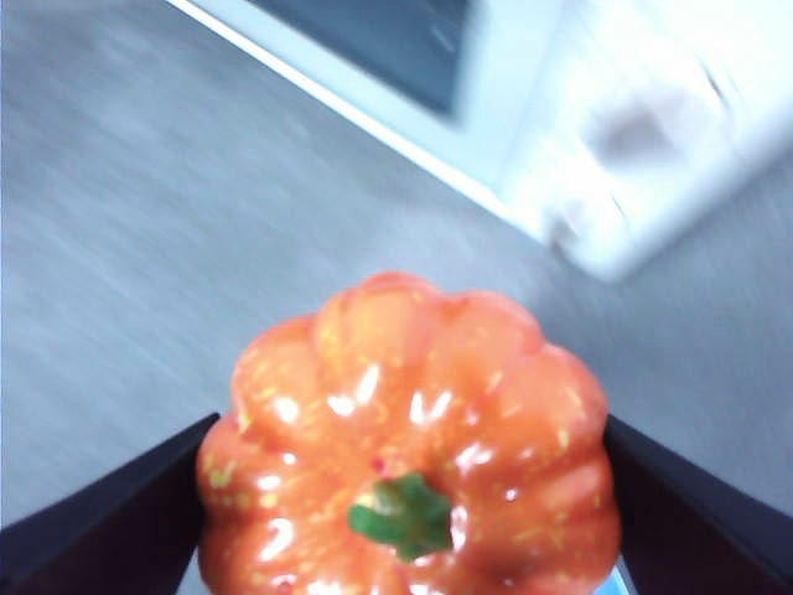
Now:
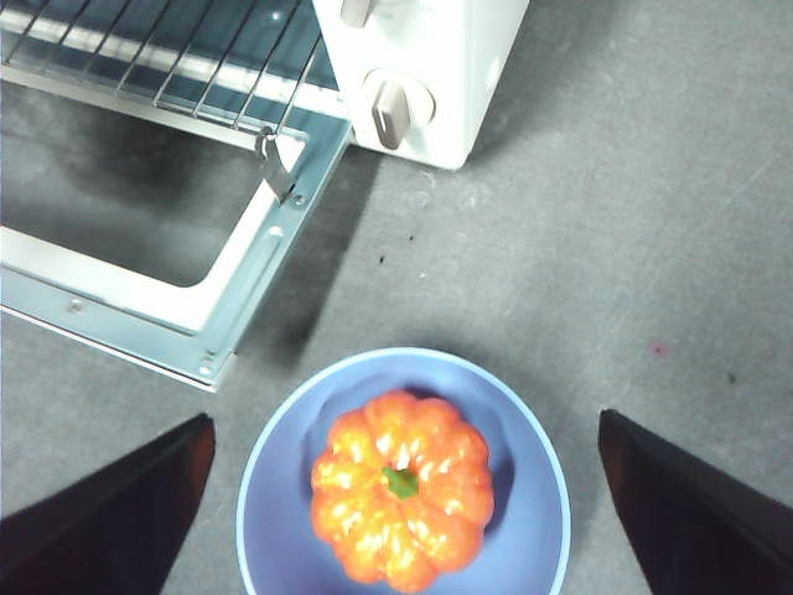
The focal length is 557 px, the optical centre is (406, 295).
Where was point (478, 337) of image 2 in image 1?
hidden
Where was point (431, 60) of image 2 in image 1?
[645, 193]
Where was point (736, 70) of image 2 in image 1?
out of view
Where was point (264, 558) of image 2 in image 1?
out of view
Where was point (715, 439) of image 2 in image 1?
out of view
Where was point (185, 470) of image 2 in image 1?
on the gripper
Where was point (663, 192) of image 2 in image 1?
out of view
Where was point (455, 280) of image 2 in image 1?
hidden
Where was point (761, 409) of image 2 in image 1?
out of view
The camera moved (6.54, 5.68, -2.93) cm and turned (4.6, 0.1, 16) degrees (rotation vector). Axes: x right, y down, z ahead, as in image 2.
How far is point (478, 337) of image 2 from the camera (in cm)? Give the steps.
In image 1: hidden, so can't triangulate
Depth ≈ 30.5 cm
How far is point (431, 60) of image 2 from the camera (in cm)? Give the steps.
In image 1: (645, 193)
Lens distortion: small
With the camera's turn undone = (645, 193) rotated by (-4.6, -0.1, -16) degrees = (609, 178)
Parallax in x = 609 − 431 = 178 px
Pixels from centre = 609 − 406 = 203 px
Depth = (focal length × move right − pixels from centre × move ahead) ÷ parallax = (557 × 6.54 − 203 × (-2.93)) ÷ 178 = (3642.78 − (-594.79)) ÷ 178 = 4237.57 ÷ 178 = 23.8 cm
